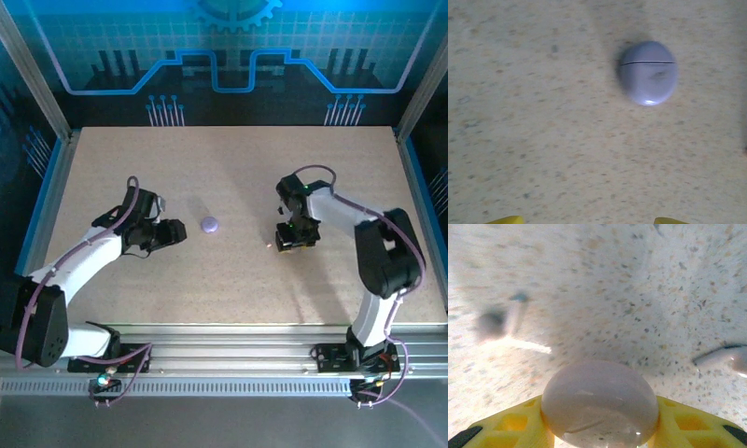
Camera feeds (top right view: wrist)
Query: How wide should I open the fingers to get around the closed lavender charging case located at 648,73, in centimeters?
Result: About 4.8 cm.
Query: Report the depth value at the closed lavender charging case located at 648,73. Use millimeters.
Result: About 177 mm.
